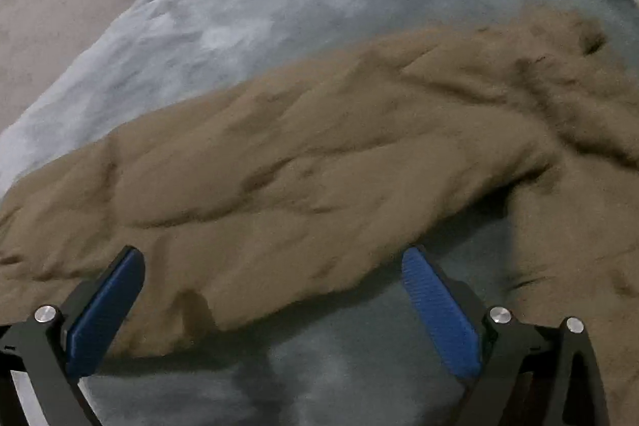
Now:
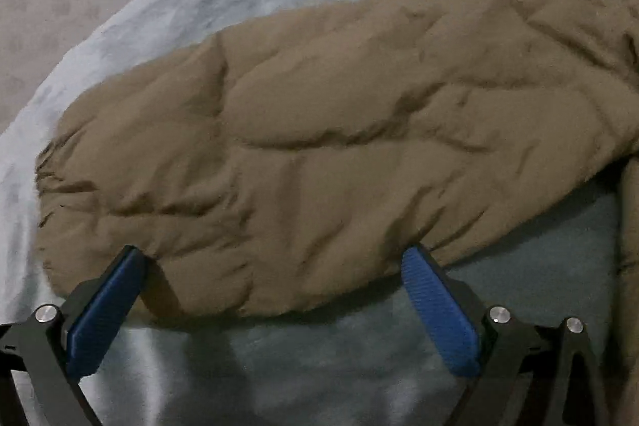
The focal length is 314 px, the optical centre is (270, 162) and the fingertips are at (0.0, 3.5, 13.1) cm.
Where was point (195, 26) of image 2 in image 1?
[105, 112]
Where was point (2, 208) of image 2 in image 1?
out of view
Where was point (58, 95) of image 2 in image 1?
out of view
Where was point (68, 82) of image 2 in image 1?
[5, 164]
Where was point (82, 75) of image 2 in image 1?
[16, 158]
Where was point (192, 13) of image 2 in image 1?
[104, 98]
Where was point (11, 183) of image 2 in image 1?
out of view
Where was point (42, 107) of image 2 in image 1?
out of view
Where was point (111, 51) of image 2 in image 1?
[39, 136]
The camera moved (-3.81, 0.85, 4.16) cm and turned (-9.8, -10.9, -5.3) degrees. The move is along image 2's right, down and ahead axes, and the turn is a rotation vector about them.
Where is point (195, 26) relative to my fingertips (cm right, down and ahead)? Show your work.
Match in image 1: (105, 112)
Lens distortion: too large to triangulate
Estimated depth ~ 27.1 cm
Right of the camera ~ -7.1 cm
Down from the camera ~ -12.9 cm
Offset = (right, down, depth) - fingertips = (-7.1, -12.9, 27.1) - (0.0, 3.5, 13.1) = (-7.1, -16.4, 14.0) cm
Would closing now pinch that exact spot? no
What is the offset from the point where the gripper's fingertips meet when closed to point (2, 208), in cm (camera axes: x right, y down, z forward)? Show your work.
Match in image 1: out of view, so can't triangulate
Estimated depth ~ 18.6 cm
Right of the camera ~ -22.1 cm
Down from the camera ~ 3.8 cm
Offset = (right, down, depth) - fingertips = (-22.1, 3.8, 18.6) - (0.0, 3.5, 13.1) = (-22.1, 0.3, 5.5) cm
Would closing now pinch that exact spot? no
